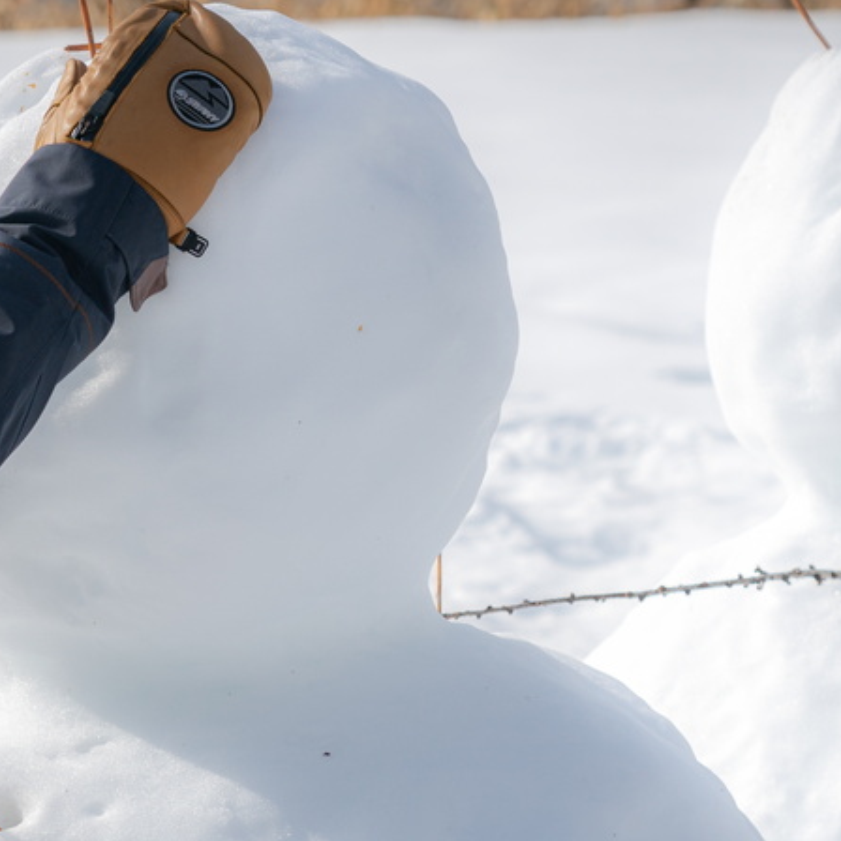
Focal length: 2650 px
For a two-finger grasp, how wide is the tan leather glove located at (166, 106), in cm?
13

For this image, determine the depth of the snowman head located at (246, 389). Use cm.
182

